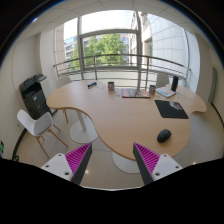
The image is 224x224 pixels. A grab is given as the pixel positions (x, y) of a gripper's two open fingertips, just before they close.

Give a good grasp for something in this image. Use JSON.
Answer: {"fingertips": [[158, 132], [168, 141]]}

